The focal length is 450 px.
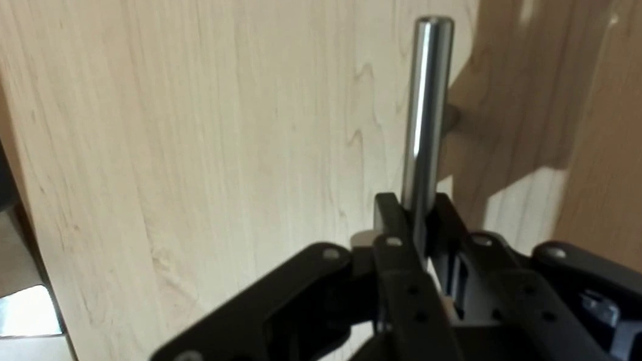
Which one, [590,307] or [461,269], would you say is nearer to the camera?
[590,307]

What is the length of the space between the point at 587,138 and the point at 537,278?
0.34m

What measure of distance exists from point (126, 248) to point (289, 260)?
1.043 feet

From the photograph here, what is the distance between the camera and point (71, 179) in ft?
1.20

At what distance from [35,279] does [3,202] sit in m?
0.08

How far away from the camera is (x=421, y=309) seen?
91 mm

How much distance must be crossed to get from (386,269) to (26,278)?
42.2 centimetres

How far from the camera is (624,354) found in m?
0.10

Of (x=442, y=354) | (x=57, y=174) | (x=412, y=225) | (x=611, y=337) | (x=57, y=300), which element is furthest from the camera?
(x=57, y=300)

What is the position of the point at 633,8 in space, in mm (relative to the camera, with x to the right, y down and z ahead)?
(238, -131, 333)

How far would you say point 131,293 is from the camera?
411 mm

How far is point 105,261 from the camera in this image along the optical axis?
39.8 cm

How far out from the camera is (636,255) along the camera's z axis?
431 mm

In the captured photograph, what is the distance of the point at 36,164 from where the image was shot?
1.183 ft

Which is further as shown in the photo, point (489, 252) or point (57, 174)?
point (57, 174)

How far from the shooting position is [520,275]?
0.10 m

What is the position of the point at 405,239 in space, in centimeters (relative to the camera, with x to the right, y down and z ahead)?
(2.5, 1.7, 13.0)

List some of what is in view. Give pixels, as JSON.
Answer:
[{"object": "vertical metal bar handle", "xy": [425, 106]}]
